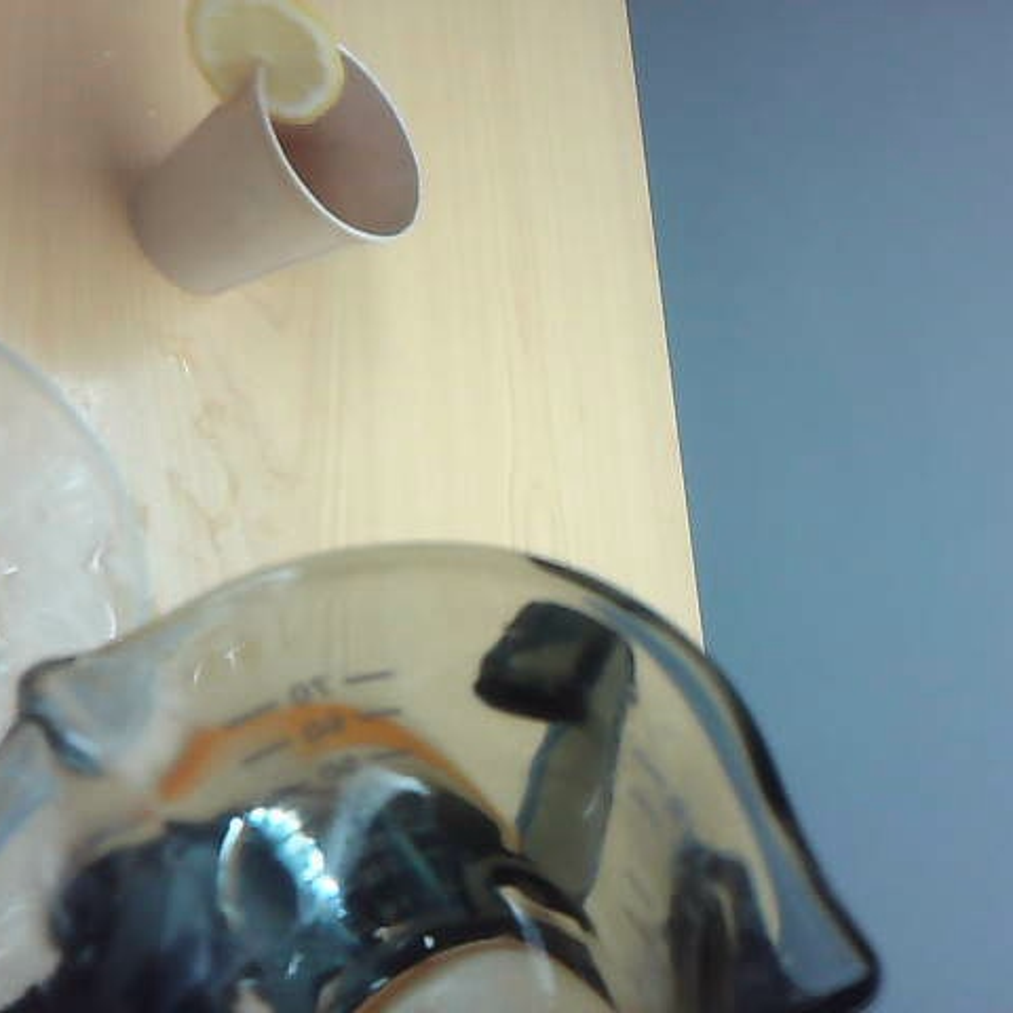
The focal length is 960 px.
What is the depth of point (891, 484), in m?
0.628
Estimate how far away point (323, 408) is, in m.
0.433
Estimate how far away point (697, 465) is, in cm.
71.1
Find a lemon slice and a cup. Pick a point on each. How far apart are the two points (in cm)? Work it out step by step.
Lemon slice: pixel (283, 36), depth ≈ 30.2 cm
Cup: pixel (254, 195), depth ≈ 32.8 cm
Difference in the image plane ≈ 4.4 cm
Depth difference = 32.8 - 30.2 = 2.6 cm
Distance = √(difference in the image plane² + depth difference²) = √(4.4² + 2.6²) = 5.1 cm
